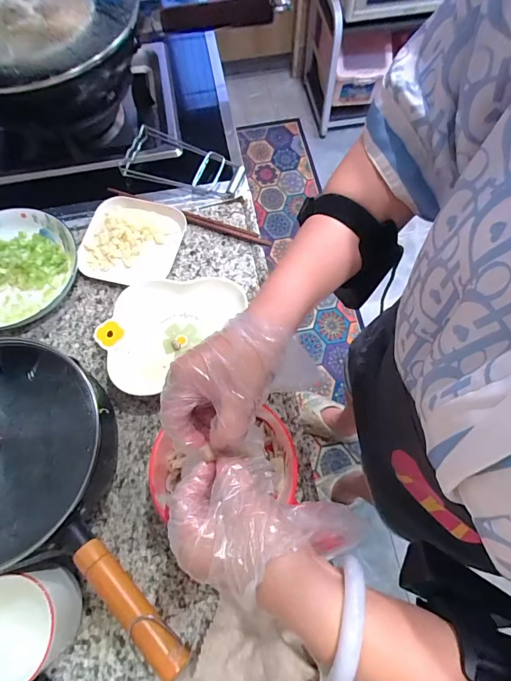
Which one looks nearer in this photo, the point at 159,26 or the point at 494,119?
the point at 494,119

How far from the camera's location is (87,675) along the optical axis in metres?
0.366

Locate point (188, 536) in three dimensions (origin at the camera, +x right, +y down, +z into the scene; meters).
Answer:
(-0.044, 0.128, 0.244)

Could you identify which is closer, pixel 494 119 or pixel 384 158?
pixel 494 119

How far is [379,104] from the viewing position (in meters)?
0.270

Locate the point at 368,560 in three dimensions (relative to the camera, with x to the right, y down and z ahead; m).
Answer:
(0.318, 0.616, 1.045)

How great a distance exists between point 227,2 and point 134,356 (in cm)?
48.2

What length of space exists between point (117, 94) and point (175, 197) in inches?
7.90

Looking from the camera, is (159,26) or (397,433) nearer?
(397,433)

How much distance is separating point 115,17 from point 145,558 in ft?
2.238

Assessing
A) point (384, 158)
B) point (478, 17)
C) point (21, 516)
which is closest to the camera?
point (478, 17)

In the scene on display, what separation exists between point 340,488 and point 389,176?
37.45 inches

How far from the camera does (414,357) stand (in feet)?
0.831

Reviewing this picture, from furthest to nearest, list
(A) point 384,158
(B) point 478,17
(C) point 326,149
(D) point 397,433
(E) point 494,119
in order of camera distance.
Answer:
1. (C) point 326,149
2. (D) point 397,433
3. (A) point 384,158
4. (E) point 494,119
5. (B) point 478,17

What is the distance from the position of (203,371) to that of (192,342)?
22.6 centimetres

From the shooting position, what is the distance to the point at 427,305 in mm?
222

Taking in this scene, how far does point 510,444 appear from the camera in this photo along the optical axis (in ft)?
0.482

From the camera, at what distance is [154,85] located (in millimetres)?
736

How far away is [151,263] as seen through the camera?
0.525 m

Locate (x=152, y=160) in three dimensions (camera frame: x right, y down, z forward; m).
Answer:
(-0.167, -0.293, 0.606)

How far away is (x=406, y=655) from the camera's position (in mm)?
200

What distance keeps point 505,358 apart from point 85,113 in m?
0.641

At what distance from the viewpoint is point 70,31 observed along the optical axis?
47.2cm
